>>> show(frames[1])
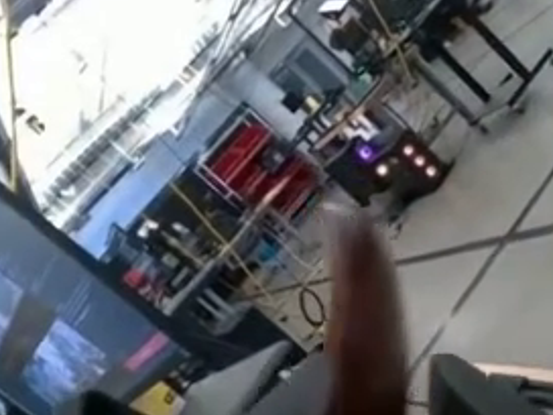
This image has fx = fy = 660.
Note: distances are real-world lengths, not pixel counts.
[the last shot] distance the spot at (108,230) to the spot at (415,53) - 8.4 ft.
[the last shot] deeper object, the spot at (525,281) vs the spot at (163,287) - The spot at (163,287).
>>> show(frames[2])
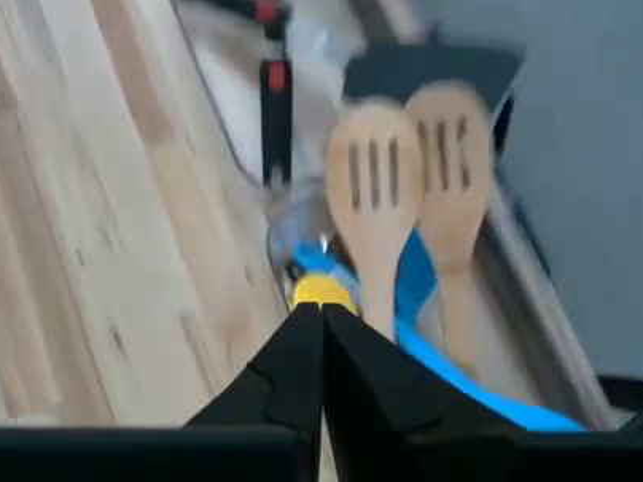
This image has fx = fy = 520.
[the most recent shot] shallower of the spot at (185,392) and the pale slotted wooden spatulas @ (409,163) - The pale slotted wooden spatulas @ (409,163).
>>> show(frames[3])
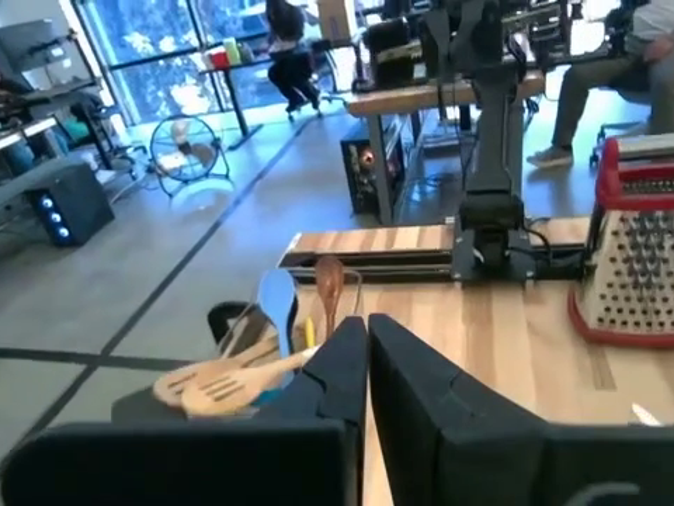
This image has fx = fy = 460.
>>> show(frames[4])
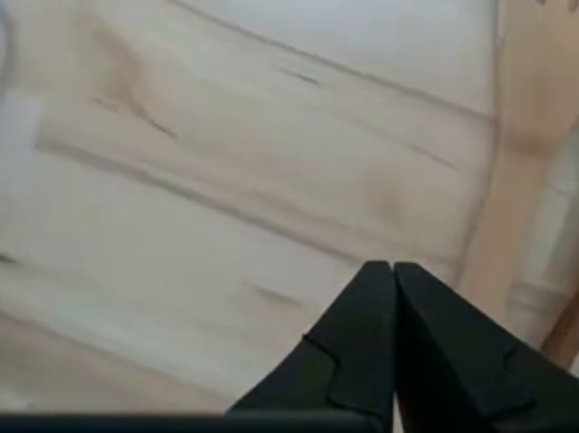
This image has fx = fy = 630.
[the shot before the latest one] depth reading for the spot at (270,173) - 12.7 ft.
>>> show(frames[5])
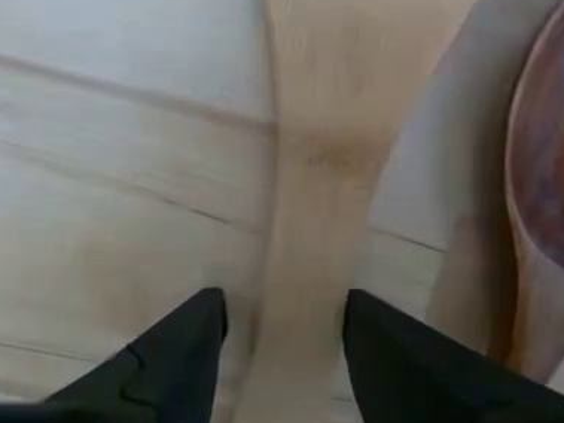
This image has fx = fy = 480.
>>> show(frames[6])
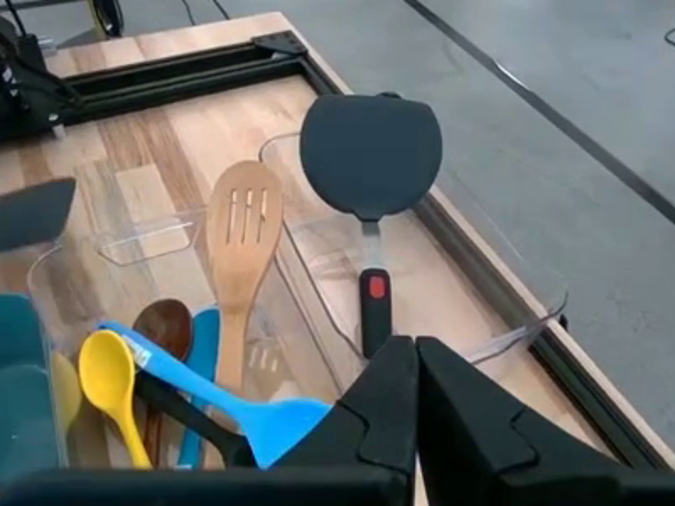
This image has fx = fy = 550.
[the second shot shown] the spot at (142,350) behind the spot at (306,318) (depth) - 1.0 ft.
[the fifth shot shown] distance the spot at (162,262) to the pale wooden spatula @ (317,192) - 0.1 ft.
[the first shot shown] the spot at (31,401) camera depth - 3.8 ft.
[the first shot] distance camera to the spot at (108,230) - 15.1 ft.
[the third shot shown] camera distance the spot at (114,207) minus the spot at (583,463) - 12.8 ft.
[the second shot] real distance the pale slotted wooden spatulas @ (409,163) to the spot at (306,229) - 0.4 ft.
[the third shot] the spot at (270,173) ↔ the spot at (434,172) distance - 5.0 ft.
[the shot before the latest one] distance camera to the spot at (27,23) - 0.3 ft.
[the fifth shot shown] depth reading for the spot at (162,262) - 0.3 ft.
